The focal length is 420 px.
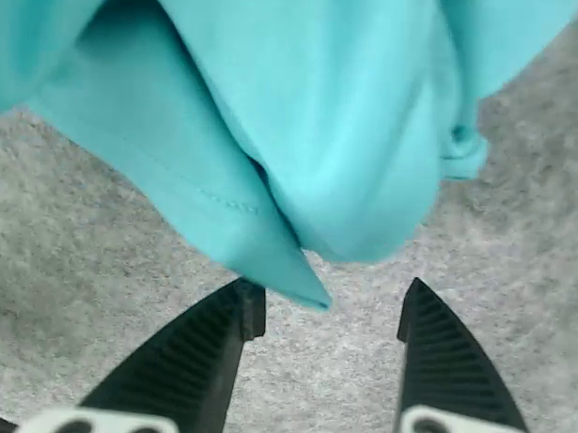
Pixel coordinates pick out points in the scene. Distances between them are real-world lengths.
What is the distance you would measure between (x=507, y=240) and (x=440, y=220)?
1.09 inches

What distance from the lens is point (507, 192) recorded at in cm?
14.8

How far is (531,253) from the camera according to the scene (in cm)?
16.1

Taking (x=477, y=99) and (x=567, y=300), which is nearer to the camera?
(x=477, y=99)

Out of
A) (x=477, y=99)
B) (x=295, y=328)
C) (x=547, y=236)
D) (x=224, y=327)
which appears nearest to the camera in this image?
(x=224, y=327)

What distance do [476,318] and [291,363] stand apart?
0.09m

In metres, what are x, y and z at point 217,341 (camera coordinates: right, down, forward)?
(-0.017, 0.030, 0.101)

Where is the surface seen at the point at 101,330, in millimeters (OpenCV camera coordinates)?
(-86, 53, 197)

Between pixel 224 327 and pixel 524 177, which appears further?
pixel 524 177

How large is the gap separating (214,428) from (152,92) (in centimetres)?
8.8

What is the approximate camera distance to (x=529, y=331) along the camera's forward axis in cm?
18.2

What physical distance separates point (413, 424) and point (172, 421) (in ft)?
0.14

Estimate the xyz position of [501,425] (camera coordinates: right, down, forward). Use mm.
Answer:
(37, 36, 73)

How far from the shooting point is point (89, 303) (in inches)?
7.43

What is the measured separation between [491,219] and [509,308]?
47 millimetres

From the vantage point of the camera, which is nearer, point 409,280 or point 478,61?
point 478,61

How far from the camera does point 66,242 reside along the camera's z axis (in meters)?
0.17

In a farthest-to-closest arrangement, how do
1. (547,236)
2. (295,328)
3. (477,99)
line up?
(295,328) → (547,236) → (477,99)

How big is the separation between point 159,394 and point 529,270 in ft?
0.48

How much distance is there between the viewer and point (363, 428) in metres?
0.23

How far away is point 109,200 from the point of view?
0.523 ft

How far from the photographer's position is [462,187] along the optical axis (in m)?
0.15

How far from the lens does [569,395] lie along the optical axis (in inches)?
8.04
